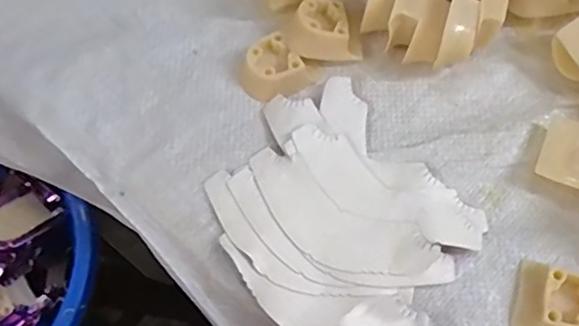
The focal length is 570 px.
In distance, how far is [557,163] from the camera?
299mm

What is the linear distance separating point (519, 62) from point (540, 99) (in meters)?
0.028

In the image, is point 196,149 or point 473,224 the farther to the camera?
point 196,149

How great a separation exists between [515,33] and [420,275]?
170 mm

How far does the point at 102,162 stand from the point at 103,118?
0.087 ft

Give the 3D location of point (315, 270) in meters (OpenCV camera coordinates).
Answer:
(0.014, 0.057, 0.300)

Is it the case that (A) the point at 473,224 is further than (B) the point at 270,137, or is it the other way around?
(B) the point at 270,137

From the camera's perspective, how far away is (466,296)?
29.0 cm

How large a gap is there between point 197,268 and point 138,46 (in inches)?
5.71

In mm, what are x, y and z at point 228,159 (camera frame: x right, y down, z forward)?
(-34, -2, 331)

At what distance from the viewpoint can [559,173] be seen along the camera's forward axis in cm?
29.6

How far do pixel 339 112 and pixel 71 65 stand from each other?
16.5 centimetres

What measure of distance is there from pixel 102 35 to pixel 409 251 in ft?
0.760

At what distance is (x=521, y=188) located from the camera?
1.015 ft

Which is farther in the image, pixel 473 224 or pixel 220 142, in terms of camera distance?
pixel 220 142

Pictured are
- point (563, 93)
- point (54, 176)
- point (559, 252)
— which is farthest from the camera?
point (54, 176)

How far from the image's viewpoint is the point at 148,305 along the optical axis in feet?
2.806

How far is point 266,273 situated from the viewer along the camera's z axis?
0.981 feet

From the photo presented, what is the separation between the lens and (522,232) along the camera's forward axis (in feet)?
0.987

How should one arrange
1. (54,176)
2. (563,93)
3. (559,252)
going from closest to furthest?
1. (559,252)
2. (563,93)
3. (54,176)

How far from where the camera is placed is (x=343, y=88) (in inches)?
13.20

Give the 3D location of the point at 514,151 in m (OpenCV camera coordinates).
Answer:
(0.130, -0.007, 0.316)

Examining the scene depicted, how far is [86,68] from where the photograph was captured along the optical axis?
1.191 feet
